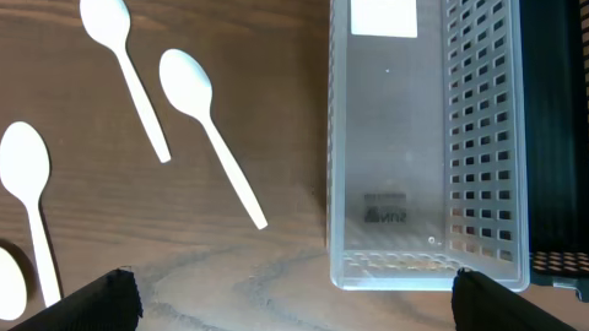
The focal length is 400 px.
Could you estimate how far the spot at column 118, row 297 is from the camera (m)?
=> Approximately 0.090 meters.
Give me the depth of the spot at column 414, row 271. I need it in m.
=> The spot at column 414, row 271 sits about 0.275 meters away.
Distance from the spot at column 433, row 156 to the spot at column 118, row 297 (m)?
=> 0.307 meters or so.
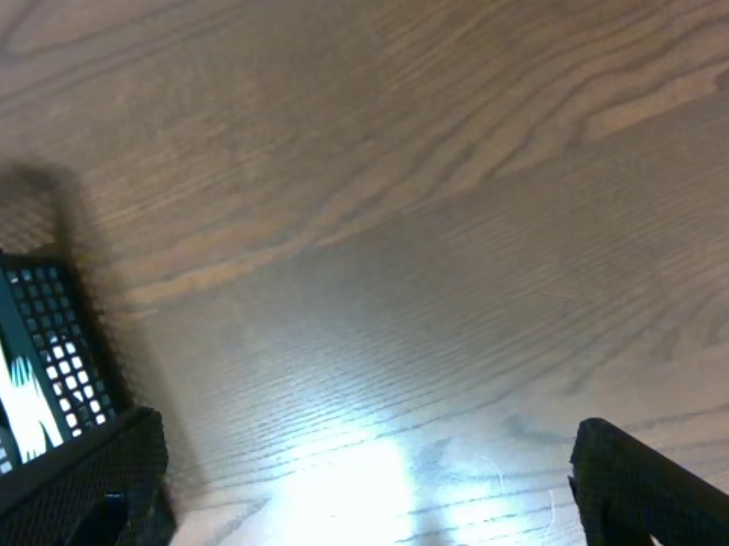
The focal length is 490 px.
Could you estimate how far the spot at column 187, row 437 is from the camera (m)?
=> Approximately 0.417 meters.
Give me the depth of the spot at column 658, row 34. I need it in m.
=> The spot at column 658, row 34 sits about 0.355 meters away.
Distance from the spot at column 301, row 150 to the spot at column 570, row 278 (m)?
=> 0.230 meters or so.
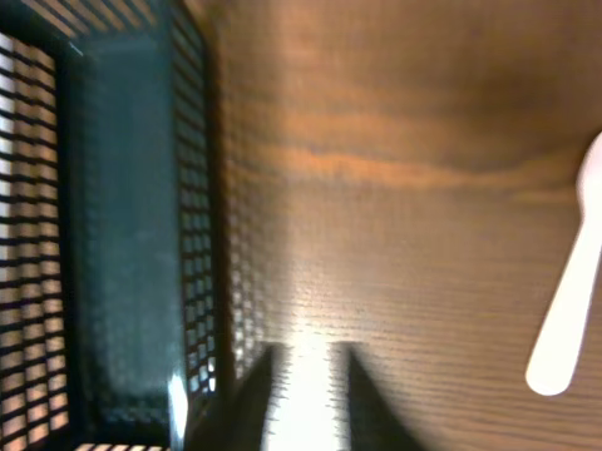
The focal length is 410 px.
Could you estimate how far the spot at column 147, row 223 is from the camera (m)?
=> Approximately 0.268 meters.
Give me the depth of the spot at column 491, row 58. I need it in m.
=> The spot at column 491, row 58 sits about 0.235 meters away.
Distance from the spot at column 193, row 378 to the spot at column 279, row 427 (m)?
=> 0.072 meters or so.
